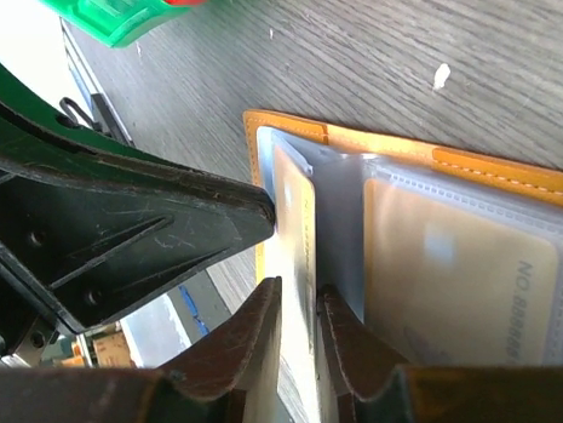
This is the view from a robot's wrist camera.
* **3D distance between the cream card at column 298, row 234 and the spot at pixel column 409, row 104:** 0.055 m.
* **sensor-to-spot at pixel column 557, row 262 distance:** 0.081 m.
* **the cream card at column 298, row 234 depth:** 0.149 m.
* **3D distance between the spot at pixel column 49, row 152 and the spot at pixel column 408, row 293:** 0.120 m.
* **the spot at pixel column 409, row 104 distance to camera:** 0.114 m.
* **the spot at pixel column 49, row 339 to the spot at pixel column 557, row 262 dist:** 0.164 m.
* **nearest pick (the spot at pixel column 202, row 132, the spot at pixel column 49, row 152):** The spot at pixel column 49, row 152.
